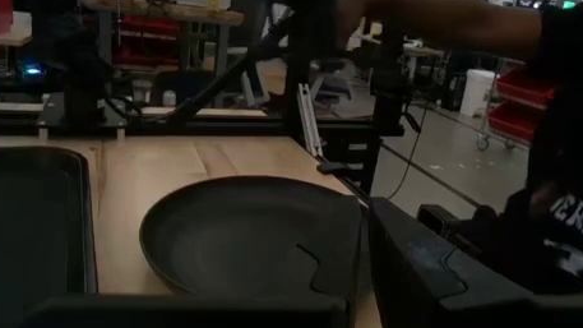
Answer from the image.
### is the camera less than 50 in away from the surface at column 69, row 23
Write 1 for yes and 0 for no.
1

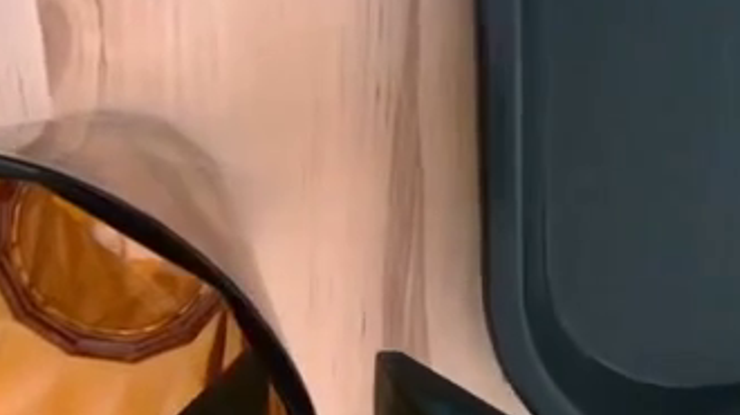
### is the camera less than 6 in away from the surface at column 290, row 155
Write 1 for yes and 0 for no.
0

